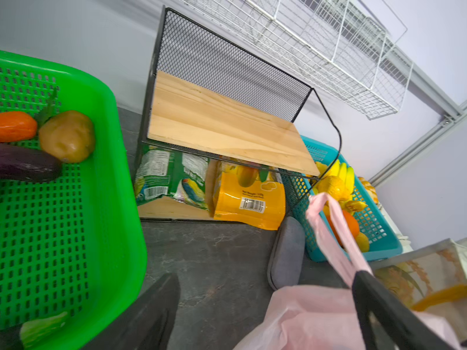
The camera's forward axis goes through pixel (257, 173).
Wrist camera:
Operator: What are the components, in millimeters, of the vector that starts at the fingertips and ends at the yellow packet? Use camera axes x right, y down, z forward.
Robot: (-14, 5, 263)
